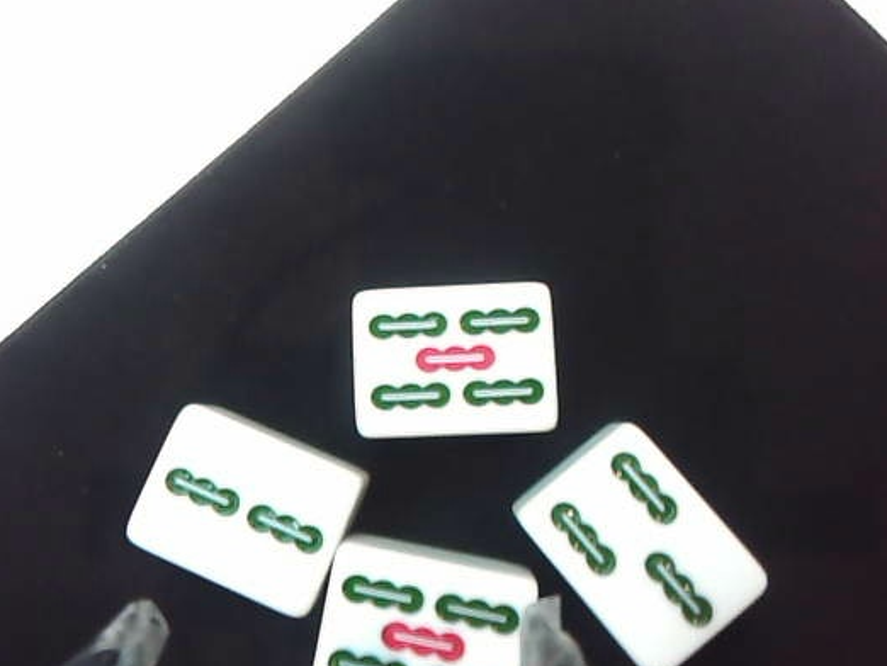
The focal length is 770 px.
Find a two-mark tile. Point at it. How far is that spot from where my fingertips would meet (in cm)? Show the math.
Where the fingertips would meet: pixel (329, 646), depth ≈ 9.5 cm
Two-mark tile: pixel (247, 507), depth ≈ 16.7 cm
Ahead = object depth - fingertip depth = 16.7 - 9.5 = 7.2 cm
Right of the fingertips ≈ -2.5 cm
Down from the fingertips ≈ -0.1 cm
Straight-line distance = √(ahead² + right² + down²) = √(7.2² + (-2.5)² + (-0.1)²) = 7.6 cm
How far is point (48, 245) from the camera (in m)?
0.203
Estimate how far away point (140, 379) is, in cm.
19.4
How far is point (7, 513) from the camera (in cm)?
19.2
